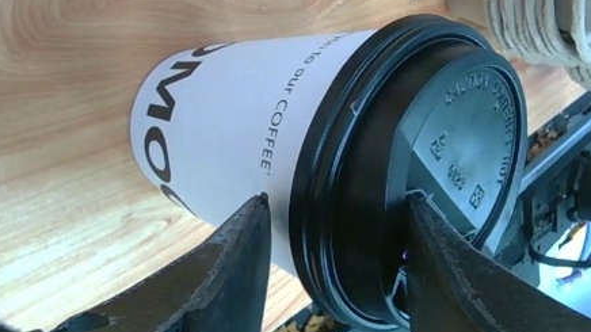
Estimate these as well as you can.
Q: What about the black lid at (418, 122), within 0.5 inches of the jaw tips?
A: no
